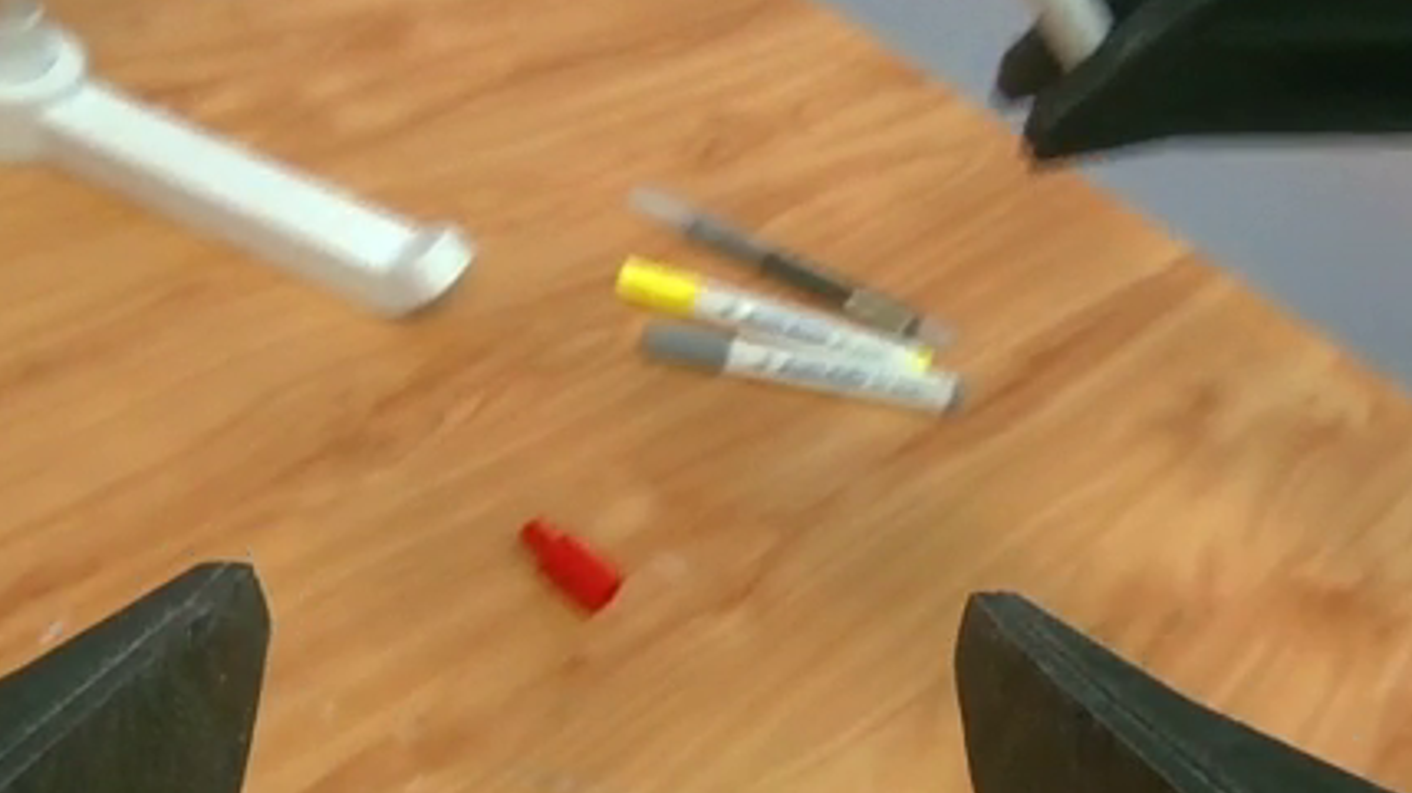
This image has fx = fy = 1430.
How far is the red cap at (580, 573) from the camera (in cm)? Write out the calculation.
Actual size ≈ 3.4 cm
Opposite edges: (524, 531), (613, 598)
Size in the image = √((613 - 524)² + (598 - 531)²) = 111 px
Distance from the camera = focal length × actual size / size in the image = 1430 × 3.4 / 111 = 43.8 cm
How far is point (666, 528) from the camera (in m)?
0.460
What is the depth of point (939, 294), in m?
0.592
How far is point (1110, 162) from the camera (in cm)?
74.1
